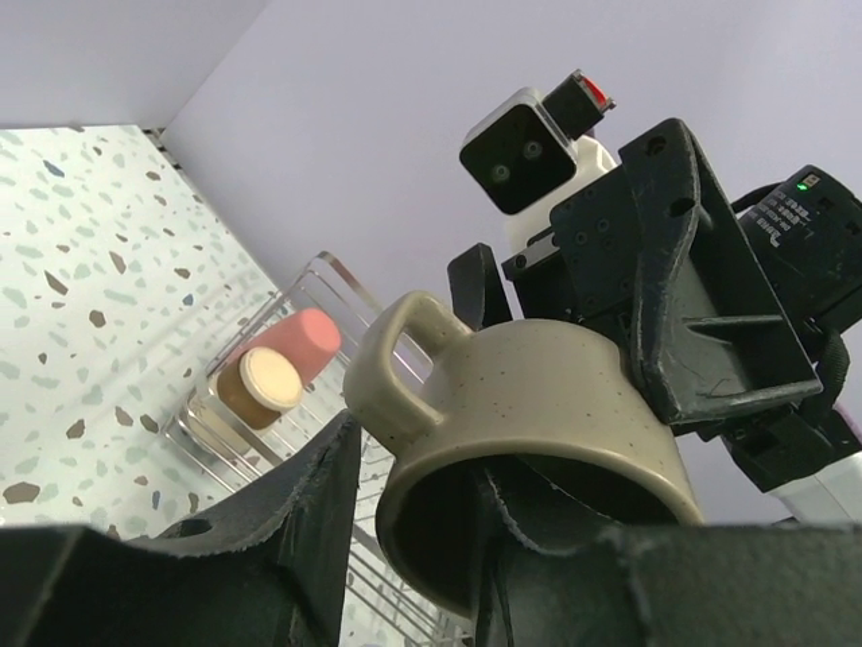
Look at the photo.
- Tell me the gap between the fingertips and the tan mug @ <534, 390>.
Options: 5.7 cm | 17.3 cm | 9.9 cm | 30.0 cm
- 5.7 cm
